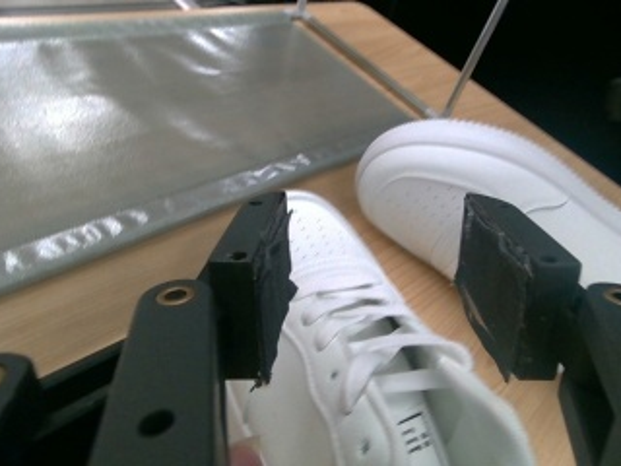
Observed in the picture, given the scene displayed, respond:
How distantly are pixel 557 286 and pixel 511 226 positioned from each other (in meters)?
0.019

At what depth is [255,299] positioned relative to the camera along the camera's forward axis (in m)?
0.080

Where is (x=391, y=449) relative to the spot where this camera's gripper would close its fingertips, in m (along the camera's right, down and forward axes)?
(0.010, 0.072, 0.023)

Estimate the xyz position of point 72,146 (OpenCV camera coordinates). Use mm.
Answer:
(-171, -63, 321)

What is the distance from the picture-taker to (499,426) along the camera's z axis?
0.496 feet

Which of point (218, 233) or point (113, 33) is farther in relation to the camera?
point (113, 33)

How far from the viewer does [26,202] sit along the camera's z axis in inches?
11.03

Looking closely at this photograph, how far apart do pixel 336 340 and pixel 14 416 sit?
0.124 metres

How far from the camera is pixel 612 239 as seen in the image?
25.0cm

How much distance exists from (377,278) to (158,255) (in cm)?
14.7

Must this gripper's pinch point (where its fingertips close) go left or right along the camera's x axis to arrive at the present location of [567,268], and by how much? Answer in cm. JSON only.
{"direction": "right", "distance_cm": 3.2}

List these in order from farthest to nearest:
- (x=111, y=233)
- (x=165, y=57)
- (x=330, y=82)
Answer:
(x=330, y=82)
(x=165, y=57)
(x=111, y=233)

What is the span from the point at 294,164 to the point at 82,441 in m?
0.310

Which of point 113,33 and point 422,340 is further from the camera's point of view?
point 113,33

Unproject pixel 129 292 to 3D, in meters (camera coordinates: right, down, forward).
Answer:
(-0.106, 0.035, 0.258)

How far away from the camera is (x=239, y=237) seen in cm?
8.8

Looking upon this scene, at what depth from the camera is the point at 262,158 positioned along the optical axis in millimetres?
360

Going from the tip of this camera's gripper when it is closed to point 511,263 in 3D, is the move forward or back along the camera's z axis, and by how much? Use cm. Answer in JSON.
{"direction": "back", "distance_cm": 2.4}

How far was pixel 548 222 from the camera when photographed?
251 millimetres

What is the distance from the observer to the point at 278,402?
17.8 centimetres

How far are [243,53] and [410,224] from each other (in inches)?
11.55

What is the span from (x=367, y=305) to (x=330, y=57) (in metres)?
0.400

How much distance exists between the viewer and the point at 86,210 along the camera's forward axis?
28.6 centimetres

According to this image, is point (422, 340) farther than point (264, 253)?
Yes

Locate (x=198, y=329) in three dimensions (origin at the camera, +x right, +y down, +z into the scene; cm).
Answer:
(-1.8, 1.5, 6.9)

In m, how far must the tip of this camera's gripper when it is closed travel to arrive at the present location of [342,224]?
0.152

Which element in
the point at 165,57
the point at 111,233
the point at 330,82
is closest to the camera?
the point at 111,233
